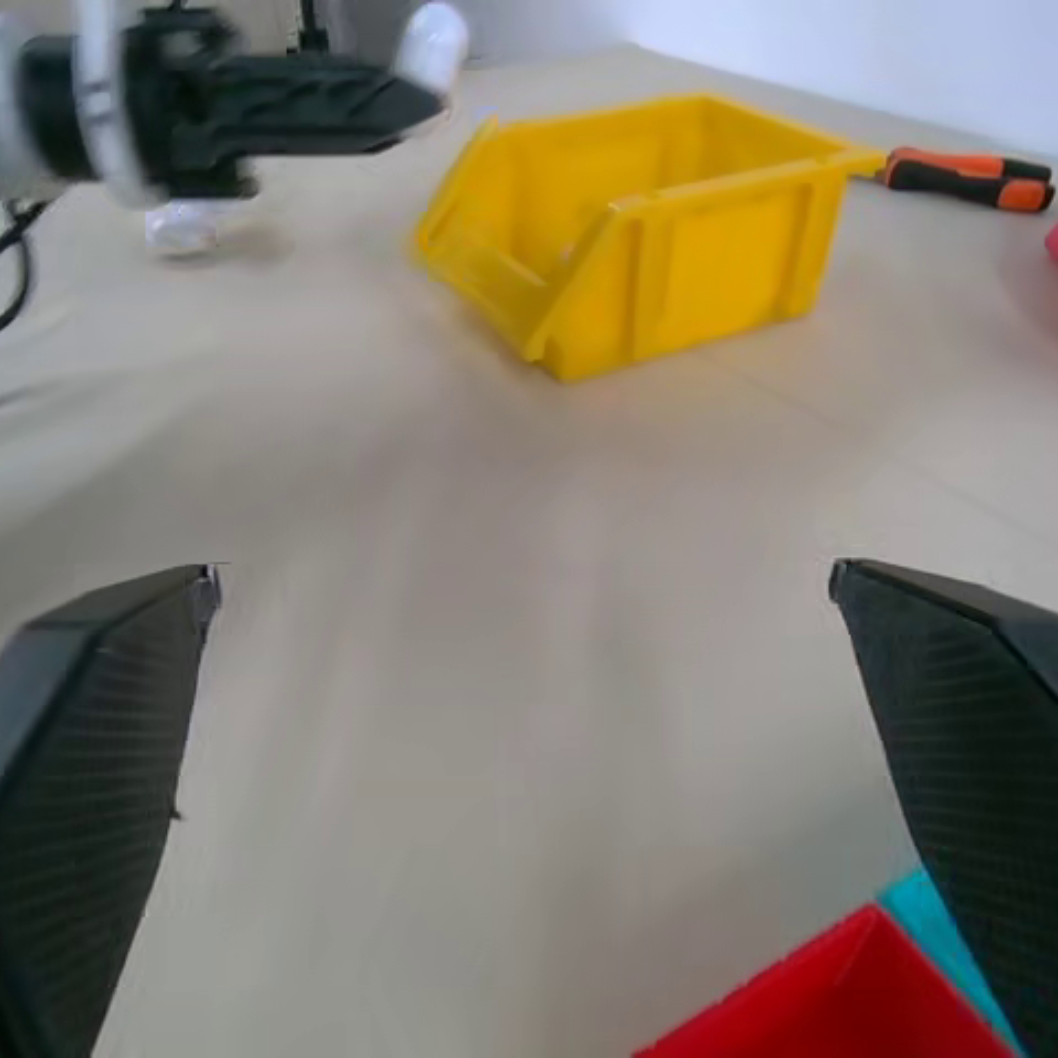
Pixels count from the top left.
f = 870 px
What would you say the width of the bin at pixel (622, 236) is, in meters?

It measures about 0.192 m.

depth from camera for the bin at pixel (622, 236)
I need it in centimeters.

34.8 cm or so.

